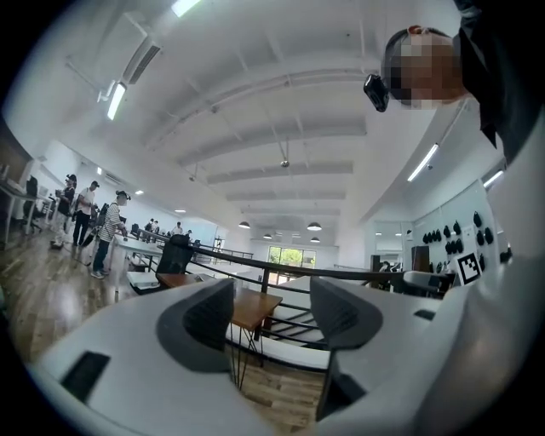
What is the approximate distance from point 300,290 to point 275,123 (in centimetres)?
298.6

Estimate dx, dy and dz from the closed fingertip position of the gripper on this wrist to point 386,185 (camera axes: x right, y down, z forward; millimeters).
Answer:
(1687, -513, 1395)

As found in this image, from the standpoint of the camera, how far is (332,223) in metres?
6.177

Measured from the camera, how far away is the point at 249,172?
4350 mm

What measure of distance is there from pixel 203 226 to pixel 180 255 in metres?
4.677

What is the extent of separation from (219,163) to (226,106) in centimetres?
230.3

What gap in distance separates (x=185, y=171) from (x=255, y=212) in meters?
3.665

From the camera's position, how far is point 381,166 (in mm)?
1591

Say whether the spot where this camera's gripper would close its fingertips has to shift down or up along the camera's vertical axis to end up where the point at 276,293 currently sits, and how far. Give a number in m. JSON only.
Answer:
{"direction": "down", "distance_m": 1.637}

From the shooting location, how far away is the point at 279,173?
3974 millimetres

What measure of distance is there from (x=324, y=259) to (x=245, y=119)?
6177 mm

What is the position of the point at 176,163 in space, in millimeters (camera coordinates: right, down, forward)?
(-3401, -1859, 3741)

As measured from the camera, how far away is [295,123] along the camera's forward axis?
2.292 metres

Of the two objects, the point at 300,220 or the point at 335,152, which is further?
the point at 300,220

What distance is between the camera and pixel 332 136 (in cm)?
224.7

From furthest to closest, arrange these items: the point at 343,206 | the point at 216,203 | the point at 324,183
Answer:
the point at 216,203 → the point at 343,206 → the point at 324,183

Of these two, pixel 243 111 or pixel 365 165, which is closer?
pixel 243 111

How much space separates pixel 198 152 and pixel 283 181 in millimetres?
2961

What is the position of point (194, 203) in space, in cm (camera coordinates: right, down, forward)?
(-310.9, -51.9, 464.5)

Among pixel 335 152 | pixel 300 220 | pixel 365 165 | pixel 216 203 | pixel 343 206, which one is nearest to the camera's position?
pixel 365 165

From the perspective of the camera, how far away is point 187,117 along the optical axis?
6.374 ft

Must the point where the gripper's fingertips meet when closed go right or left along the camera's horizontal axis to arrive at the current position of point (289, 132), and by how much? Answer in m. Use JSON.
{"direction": "right", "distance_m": 0.362}

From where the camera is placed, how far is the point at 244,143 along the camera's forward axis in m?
2.881

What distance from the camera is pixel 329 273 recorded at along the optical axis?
3.583 feet

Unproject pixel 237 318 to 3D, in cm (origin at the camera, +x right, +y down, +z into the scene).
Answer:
(-18.3, 53.8, 54.8)

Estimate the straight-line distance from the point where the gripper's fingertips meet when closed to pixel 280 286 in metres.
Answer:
1.322
